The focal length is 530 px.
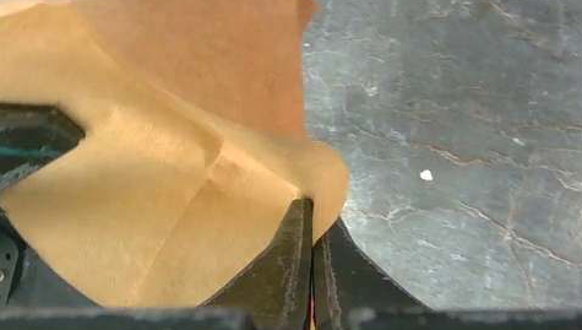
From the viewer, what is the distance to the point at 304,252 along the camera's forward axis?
0.104 m

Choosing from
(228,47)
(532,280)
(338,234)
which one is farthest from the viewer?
(532,280)

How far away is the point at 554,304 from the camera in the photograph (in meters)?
0.284

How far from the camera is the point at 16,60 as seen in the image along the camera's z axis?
0.133 m

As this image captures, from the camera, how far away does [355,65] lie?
0.326 metres

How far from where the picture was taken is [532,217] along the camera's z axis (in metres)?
0.286

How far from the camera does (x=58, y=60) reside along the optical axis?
135 millimetres

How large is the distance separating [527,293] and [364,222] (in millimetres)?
102

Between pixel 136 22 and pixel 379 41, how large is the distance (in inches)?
8.33

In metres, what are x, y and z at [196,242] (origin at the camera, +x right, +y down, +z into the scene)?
(-0.028, 0.023, 0.159)

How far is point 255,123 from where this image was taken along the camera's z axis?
5.41 inches

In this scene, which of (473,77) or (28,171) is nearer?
(28,171)

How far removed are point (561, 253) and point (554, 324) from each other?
28.2cm

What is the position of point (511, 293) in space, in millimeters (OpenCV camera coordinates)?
(125, 73, 294)

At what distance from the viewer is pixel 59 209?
15.9 centimetres

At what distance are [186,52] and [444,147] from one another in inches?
8.18

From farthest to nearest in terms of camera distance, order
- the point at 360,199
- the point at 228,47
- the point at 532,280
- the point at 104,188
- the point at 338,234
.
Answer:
the point at 360,199
the point at 532,280
the point at 104,188
the point at 228,47
the point at 338,234

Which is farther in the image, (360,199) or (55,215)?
(360,199)

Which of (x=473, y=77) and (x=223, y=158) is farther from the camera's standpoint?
(x=473, y=77)

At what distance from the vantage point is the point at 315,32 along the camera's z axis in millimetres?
337

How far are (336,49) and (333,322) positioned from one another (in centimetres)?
27.8

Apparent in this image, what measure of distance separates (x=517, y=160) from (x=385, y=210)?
0.272 feet

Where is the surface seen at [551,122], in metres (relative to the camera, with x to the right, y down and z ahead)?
(0.142, -0.023, 0.278)
